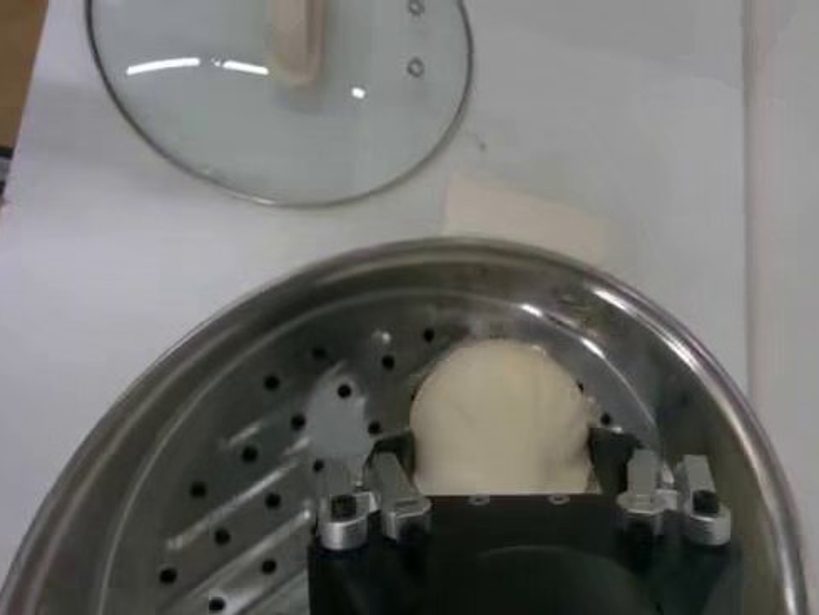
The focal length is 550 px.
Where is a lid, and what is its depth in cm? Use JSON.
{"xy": [296, 97], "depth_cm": 43.2}
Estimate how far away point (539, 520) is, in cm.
15.7
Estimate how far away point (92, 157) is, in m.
0.389
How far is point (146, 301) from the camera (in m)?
0.383
